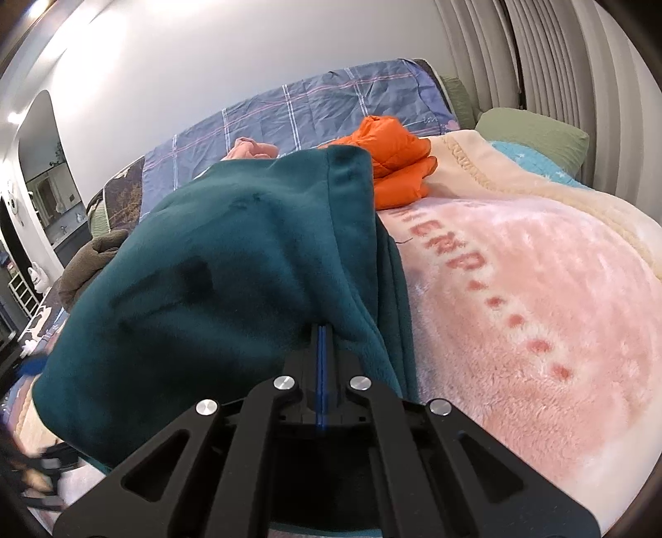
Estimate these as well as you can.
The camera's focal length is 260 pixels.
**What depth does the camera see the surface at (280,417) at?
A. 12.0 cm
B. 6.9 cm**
B. 6.9 cm

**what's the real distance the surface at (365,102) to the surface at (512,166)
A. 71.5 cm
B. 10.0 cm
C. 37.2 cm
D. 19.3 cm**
A. 71.5 cm

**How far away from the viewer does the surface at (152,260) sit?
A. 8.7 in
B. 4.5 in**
B. 4.5 in

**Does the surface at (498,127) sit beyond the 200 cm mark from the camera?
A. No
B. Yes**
A. No

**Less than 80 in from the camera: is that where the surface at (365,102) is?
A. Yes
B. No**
A. Yes

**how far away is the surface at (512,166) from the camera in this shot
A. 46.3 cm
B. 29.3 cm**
A. 46.3 cm

